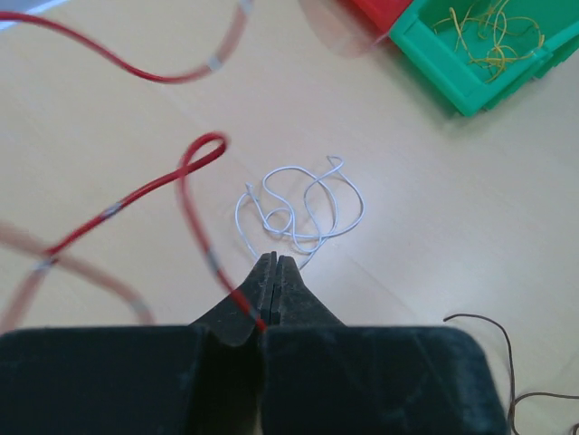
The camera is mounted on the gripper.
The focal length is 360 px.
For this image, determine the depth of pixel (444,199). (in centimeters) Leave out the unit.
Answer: 31.8
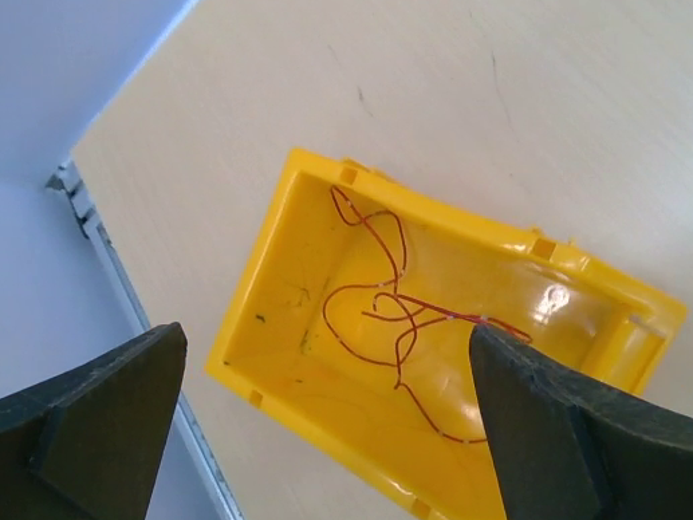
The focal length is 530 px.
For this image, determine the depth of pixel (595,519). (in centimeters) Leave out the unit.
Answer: 7.6
